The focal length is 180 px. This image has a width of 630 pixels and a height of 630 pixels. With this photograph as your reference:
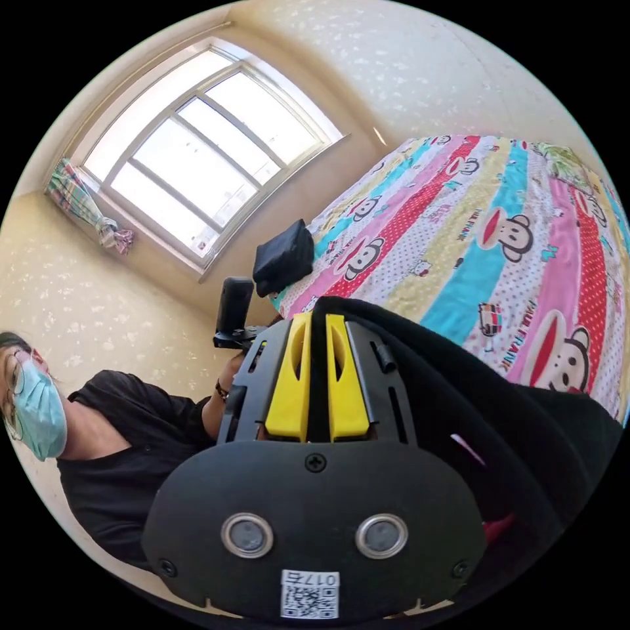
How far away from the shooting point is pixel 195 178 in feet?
3.186

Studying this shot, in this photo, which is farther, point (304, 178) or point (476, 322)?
point (304, 178)

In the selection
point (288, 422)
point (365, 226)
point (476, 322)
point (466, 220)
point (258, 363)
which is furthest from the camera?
point (365, 226)

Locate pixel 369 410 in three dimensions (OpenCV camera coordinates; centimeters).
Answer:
(2.0, 3.4, 6.4)

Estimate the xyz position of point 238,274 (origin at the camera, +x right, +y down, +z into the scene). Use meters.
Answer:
(-0.599, -0.363, 1.323)

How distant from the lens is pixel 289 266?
0.704 metres

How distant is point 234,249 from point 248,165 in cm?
72.1

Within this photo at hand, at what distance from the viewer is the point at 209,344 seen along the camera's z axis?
1.166 m

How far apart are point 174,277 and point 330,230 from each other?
1.213 meters

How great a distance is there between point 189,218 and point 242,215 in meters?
0.435

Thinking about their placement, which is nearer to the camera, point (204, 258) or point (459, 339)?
point (459, 339)

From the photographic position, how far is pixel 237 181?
1126 mm

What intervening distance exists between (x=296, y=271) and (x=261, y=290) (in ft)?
0.616

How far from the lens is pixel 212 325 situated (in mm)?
1382

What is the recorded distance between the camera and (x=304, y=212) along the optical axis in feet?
4.122

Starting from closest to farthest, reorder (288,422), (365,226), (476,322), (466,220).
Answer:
(288,422) < (476,322) < (466,220) < (365,226)

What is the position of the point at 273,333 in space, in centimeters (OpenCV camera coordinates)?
(-2.3, 0.7, 9.9)

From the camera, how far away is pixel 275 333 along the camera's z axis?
99 mm

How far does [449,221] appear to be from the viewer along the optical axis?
15.68 inches

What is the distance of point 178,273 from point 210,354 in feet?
2.247

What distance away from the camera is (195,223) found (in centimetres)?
115.6

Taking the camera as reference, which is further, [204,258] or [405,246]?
[204,258]

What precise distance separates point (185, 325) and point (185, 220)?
0.835 m
